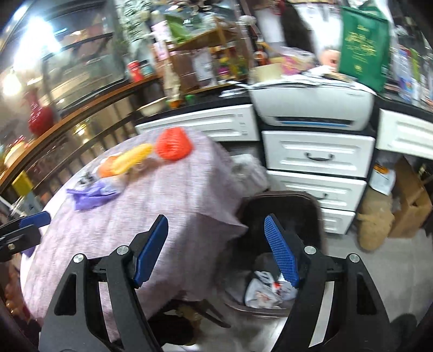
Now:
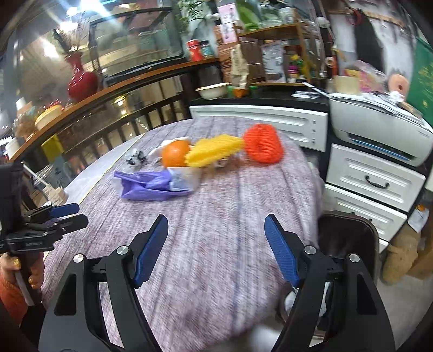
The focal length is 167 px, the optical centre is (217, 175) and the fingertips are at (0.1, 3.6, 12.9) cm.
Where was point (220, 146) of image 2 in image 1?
[134, 154]
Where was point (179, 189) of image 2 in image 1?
[109, 192]
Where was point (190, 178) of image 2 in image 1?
[117, 183]
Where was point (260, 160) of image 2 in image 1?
[169, 158]
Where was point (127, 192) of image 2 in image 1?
[77, 203]
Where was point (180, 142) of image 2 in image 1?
[111, 157]
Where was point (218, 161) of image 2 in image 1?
[137, 165]
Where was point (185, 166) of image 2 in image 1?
[113, 175]
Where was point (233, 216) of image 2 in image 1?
[141, 204]
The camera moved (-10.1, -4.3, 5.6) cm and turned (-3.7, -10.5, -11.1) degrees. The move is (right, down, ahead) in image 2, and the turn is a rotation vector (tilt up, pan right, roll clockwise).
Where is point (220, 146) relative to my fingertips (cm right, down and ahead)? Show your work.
Match in image 1: (134, 154)
Lens distortion: too large to triangulate
Depth by eye ≈ 26.4 cm
Right of the camera = (x − centre x) × depth ÷ focal length = (220 − 217) × 26.4 ÷ 167 = 0.5 cm
Down from the camera = (y − centre y) × depth ÷ focal length = (146 − 175) × 26.4 ÷ 167 = -4.6 cm
Offset = (right, down, depth) − fingertips = (0.5, -4.6, 26.4) − (0.1, 3.6, 12.9) = (0.4, -8.2, 13.5) cm
Would closing now pinch that exact spot? no
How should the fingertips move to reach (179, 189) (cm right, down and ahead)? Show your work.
Match in image 1: (109, 192)
Lens distortion: too large to triangulate
Depth by eye ≈ 25.7 cm
Right of the camera = (x − centre x) × depth ÷ focal length = (179 − 217) × 25.7 ÷ 167 = -5.8 cm
Down from the camera = (y − centre y) × depth ÷ focal length = (189 − 175) × 25.7 ÷ 167 = 2.2 cm
Offset = (right, down, depth) − fingertips = (-5.8, 2.2, 25.7) − (0.1, 3.6, 12.9) = (-5.9, -1.4, 12.8) cm
Would closing now pinch that exact spot? no
